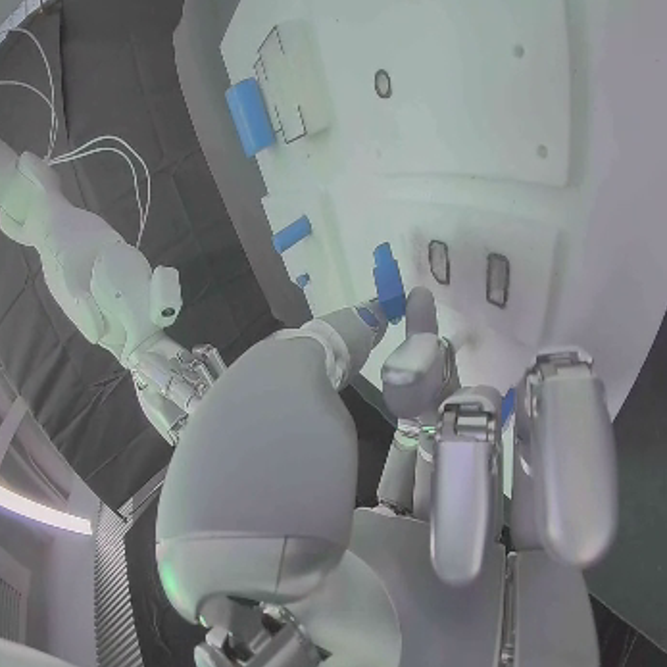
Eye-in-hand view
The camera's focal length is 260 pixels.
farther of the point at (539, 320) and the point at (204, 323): The point at (204, 323)
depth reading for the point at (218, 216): 101.7 centimeters
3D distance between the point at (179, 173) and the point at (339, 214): 99.3 centimeters
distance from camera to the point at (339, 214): 21.7 centimeters
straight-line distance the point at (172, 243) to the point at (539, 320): 115.4 centimeters
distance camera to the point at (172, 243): 93.3 centimeters
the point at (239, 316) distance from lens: 120.0 centimeters
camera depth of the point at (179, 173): 87.9 centimeters
